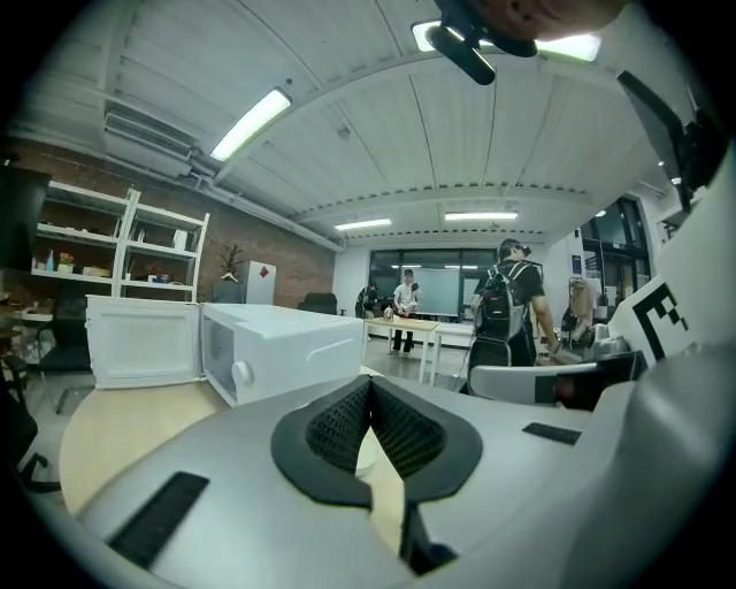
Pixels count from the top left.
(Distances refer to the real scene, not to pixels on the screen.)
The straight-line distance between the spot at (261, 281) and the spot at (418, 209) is 323 centimetres.
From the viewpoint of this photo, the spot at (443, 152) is 170 centimetres away.
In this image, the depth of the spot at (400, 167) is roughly 209 centimetres.
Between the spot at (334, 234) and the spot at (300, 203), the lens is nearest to the spot at (300, 203).
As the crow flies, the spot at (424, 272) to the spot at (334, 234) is 283 centimetres.
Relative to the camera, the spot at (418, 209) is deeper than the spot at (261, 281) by 67 centimetres.
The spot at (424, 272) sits 470 centimetres from the camera.
